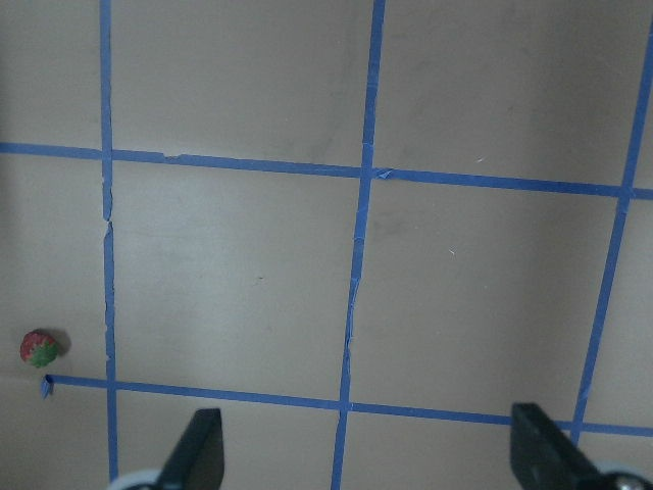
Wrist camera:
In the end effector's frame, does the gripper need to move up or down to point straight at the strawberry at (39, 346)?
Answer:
Down.
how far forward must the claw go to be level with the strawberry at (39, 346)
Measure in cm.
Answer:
Around 30 cm.
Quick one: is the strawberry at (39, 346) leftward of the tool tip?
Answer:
Yes.
